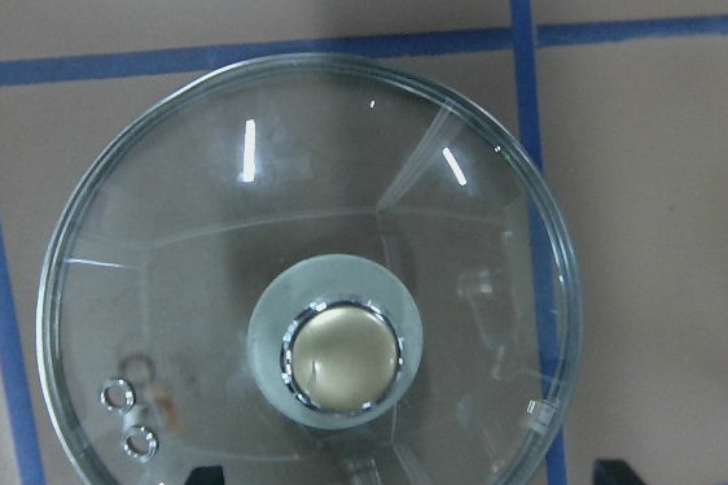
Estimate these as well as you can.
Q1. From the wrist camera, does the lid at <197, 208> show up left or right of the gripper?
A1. left

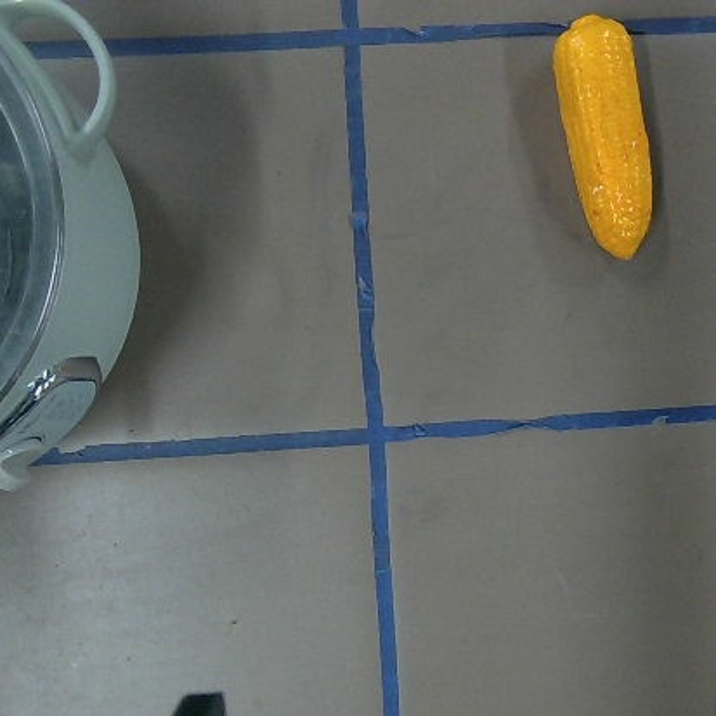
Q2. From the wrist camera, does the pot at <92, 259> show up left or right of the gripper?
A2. left

